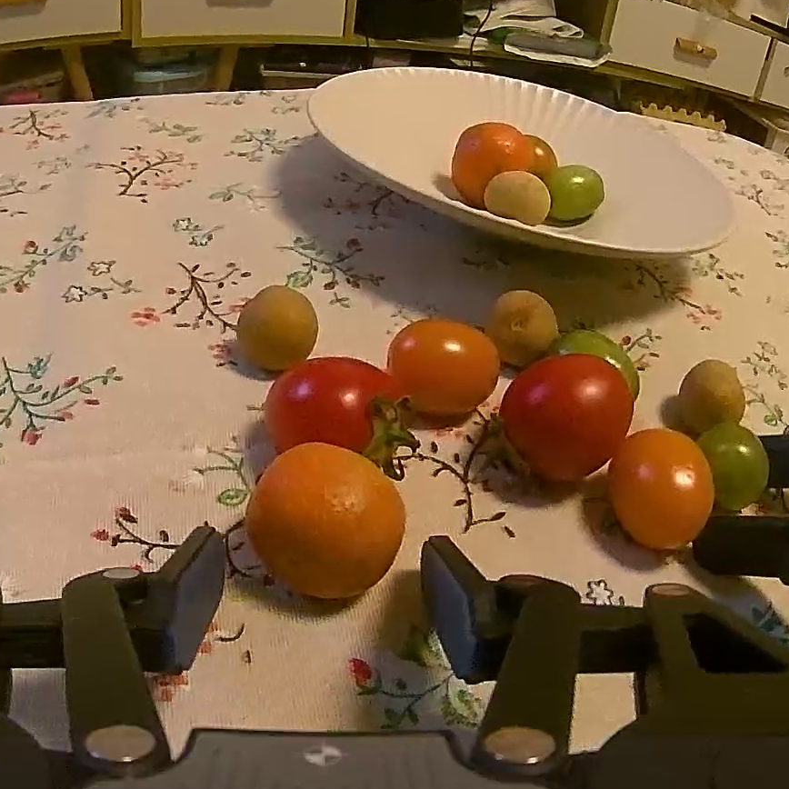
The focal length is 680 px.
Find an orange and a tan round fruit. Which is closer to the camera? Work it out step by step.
Orange: at (324, 517), depth ≈ 14.4 cm
Tan round fruit: at (278, 321), depth ≈ 20.9 cm
Compare the depths: 14.4 < 20.9
Answer: orange
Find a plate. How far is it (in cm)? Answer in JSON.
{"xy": [399, 124], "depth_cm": 33.3}
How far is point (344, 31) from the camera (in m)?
1.09
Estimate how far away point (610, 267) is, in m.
0.28
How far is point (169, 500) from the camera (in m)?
0.18
